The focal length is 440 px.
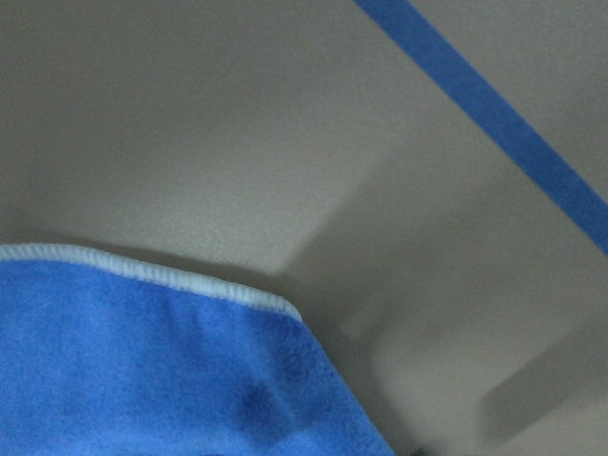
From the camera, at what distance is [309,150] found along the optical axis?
14.0 centimetres

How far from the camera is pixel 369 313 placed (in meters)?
0.152

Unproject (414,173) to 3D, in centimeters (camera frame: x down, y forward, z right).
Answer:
(-1.7, 13.7, 3.4)

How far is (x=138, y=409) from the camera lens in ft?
0.524

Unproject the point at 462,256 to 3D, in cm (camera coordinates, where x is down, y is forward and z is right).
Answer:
(1.0, 14.2, 5.1)

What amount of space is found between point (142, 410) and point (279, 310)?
0.211ft

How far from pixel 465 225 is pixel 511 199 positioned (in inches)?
0.61

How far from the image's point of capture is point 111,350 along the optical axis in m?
0.159

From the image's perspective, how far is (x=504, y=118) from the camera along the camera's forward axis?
13.0cm

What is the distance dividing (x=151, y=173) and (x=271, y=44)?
58 mm

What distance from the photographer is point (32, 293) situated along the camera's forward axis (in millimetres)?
162

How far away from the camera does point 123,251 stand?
15.8cm

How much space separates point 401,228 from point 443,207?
0.048 ft

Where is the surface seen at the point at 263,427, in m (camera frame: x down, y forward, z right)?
(0.071, 0.155, -0.015)

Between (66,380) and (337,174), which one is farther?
(66,380)

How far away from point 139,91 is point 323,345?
0.349 feet

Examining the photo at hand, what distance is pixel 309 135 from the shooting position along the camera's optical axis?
0.138 metres

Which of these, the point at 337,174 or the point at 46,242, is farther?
the point at 46,242

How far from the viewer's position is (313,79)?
134 mm

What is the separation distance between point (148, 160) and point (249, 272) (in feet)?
0.167

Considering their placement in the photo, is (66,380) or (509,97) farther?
(66,380)
